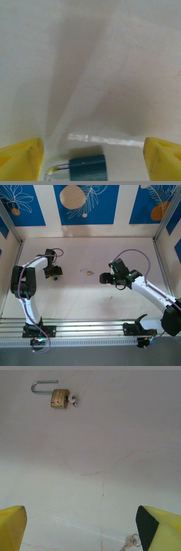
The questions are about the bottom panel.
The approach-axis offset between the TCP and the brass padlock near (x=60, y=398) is seven inches.
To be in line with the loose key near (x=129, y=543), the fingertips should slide three inches right.
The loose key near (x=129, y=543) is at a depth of eight inches.
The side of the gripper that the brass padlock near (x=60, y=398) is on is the left.
